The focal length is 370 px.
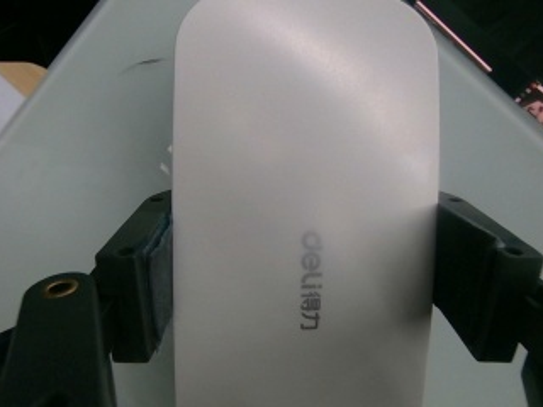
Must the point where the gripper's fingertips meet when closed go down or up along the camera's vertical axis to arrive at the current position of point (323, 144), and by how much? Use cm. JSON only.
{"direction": "up", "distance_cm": 2.0}

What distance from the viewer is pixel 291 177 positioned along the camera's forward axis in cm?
8.5

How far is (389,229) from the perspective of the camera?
0.285 ft

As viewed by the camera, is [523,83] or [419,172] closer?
[419,172]

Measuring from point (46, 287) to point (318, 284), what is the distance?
0.181ft

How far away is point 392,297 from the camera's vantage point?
8.7cm

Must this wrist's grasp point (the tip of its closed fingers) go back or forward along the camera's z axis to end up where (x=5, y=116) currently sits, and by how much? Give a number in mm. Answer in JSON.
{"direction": "forward", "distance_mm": 249}

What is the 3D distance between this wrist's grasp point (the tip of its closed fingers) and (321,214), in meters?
0.027

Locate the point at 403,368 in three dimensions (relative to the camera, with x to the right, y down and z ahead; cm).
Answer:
(3.2, 4.0, 8.8)

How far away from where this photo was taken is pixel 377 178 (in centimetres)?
8.6

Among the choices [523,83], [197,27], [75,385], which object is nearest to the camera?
[75,385]

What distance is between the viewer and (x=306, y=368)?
0.087m

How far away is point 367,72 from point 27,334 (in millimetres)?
83

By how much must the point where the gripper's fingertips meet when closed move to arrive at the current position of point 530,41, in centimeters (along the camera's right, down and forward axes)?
(104.2, -66.5, 137.4)

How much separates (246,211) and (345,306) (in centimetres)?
3.2

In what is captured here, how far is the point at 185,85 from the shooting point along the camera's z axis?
0.084 metres

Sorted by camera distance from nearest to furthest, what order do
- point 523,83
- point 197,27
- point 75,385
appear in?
point 75,385 → point 197,27 → point 523,83

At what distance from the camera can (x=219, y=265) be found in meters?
0.086

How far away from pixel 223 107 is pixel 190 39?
0.056 feet

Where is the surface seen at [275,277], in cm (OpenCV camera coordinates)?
(0.1, 1.7, 8.6)

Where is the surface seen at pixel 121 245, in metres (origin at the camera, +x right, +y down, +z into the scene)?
(-0.029, 0.008, 0.072)

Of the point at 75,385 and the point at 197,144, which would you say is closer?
the point at 75,385

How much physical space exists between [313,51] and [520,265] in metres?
0.062

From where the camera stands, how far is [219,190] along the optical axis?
85mm

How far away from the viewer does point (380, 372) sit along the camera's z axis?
8.8 cm
